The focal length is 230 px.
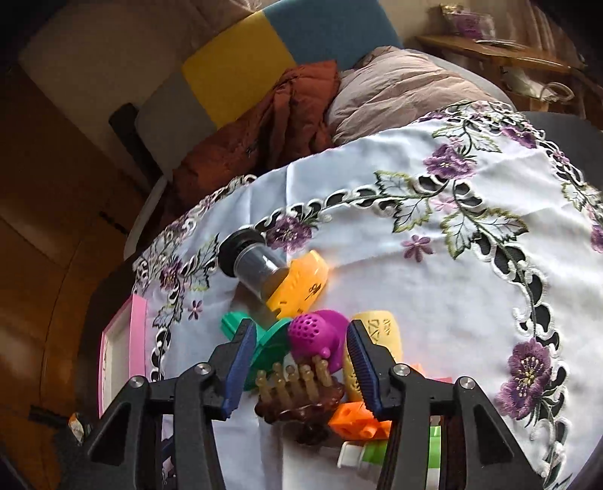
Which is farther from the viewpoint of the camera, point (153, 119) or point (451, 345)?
point (153, 119)

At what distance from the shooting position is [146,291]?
0.376 meters

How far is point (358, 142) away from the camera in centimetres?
29.9

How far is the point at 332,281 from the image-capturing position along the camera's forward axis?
0.213 m

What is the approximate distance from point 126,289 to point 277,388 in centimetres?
54.2

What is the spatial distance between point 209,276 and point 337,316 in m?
0.192

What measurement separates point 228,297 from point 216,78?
2.660 ft

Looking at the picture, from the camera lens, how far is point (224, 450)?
0.537 feet

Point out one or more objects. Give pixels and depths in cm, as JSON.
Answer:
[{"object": "yellow perforated egg", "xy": [381, 332], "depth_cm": 14.9}, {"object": "black-lidded jar", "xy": [248, 259], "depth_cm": 21.6}]

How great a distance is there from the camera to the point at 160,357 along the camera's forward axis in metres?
0.276

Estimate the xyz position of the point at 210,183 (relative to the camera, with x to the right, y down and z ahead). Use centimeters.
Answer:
(-23.4, -21.0, 55.0)

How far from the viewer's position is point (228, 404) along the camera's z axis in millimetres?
65

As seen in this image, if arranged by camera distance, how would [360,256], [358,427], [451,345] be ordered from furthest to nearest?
[360,256] > [451,345] > [358,427]

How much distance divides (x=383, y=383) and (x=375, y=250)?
6.19 inches

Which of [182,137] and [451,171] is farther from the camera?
[182,137]

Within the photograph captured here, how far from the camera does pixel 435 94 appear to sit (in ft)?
0.927

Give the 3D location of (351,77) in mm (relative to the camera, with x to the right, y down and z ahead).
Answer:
(140, -502, 464)

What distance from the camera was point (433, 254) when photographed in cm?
17.8
